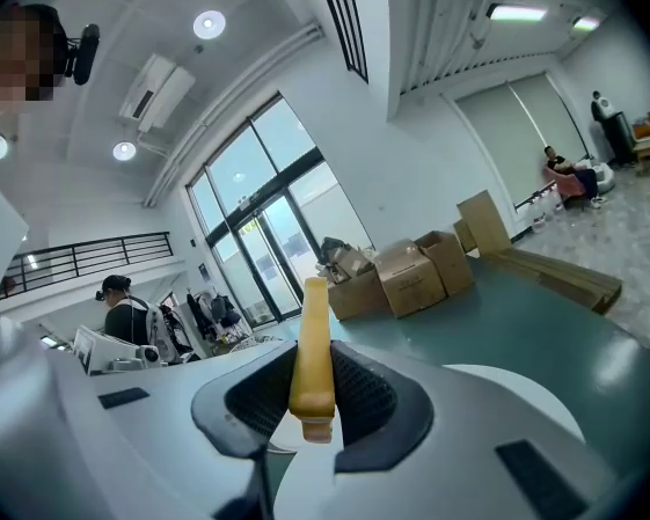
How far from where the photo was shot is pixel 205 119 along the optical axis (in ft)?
8.52

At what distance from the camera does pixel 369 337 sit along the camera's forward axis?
1714 millimetres

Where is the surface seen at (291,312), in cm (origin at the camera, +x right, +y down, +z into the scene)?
(-71.1, 112.2, 362.1)

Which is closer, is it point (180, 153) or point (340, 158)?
point (340, 158)

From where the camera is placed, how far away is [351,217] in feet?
9.64

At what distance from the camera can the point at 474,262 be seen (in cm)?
192.3

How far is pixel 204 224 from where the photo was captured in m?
3.79

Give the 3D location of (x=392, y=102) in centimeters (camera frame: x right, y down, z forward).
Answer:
(93.8, -210.0, 179.4)

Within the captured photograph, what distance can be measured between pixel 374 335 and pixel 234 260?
339.7 centimetres

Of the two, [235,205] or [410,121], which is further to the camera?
[235,205]

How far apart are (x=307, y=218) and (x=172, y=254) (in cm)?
395.7

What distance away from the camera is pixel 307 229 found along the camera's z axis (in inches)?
125.60

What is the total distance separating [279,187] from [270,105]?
6.233ft

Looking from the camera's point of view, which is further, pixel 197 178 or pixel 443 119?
pixel 197 178

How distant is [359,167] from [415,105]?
4.604 ft

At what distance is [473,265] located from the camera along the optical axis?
1.85m

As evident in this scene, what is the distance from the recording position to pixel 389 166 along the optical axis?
7.885ft
